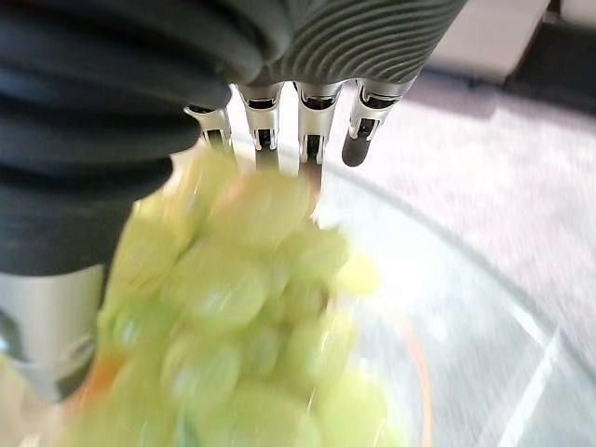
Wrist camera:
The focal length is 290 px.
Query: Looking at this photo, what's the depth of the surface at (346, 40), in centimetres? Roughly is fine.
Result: In this image, the depth of the surface at (346, 40) is roughly 7 cm.
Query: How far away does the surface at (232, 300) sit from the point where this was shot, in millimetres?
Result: Along the camera's viewing axis, the surface at (232, 300) is 94 mm out.
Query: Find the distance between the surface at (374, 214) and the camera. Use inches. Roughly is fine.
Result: The distance from the camera to the surface at (374, 214) is 8 in.
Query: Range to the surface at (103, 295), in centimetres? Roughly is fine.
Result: The camera is separated from the surface at (103, 295) by 8 cm.
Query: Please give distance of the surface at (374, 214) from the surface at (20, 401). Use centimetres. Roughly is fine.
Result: A straight line from the surface at (374, 214) to the surface at (20, 401) would be 21 cm long.
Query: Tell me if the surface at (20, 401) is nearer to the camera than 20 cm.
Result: yes
